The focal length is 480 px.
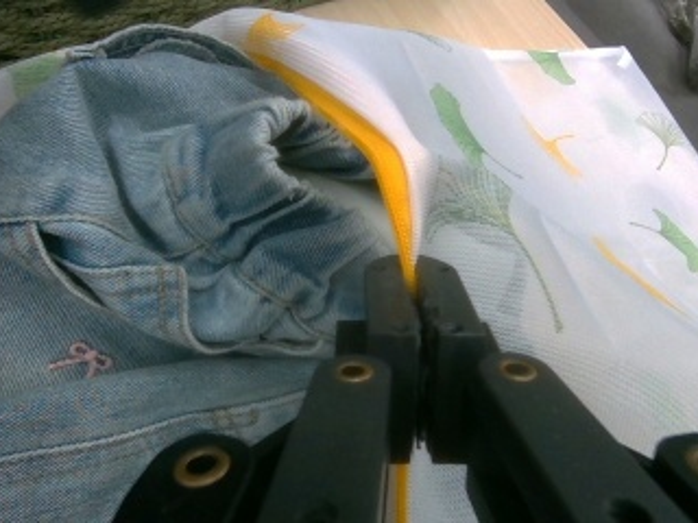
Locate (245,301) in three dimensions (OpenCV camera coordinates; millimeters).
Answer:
(-29, 12, 136)

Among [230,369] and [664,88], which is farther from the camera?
[664,88]

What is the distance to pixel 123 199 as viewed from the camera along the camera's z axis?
0.130 metres

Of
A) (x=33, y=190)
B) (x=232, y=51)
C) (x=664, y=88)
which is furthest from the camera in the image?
(x=664, y=88)

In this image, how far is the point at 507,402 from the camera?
0.061m

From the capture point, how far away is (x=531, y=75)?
0.349 meters

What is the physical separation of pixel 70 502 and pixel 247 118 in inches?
4.28

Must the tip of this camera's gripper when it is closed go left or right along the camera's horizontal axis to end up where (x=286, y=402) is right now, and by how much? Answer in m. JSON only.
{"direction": "left", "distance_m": 0.032}

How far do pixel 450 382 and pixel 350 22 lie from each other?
326 millimetres

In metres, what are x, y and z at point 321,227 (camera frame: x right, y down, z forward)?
(-0.008, -0.010, 0.135)

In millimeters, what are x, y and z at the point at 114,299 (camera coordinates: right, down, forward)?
(-60, 10, 124)

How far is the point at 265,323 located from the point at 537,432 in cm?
9.5

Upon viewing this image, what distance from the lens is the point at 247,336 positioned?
0.140 m

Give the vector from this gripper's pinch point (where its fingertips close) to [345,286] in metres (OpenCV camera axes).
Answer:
(-0.013, 0.001, 0.026)

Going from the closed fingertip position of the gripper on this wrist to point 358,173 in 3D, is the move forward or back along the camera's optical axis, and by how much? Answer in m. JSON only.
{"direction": "forward", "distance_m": 0.042}

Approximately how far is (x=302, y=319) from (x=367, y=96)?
0.066 metres

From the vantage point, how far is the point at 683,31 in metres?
1.750

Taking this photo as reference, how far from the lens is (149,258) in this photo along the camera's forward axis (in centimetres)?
12.7

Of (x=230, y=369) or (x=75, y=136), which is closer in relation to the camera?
(x=75, y=136)

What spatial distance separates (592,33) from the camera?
1.652 metres

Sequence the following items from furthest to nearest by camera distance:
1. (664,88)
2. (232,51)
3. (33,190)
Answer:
(664,88) > (232,51) > (33,190)

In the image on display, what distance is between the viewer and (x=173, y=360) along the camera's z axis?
0.489 feet

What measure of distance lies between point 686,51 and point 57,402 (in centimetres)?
225.4

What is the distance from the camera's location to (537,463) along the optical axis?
0.052m

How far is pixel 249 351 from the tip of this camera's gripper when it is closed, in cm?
6.2

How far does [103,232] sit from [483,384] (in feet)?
0.329

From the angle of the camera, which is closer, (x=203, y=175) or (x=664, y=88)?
(x=203, y=175)
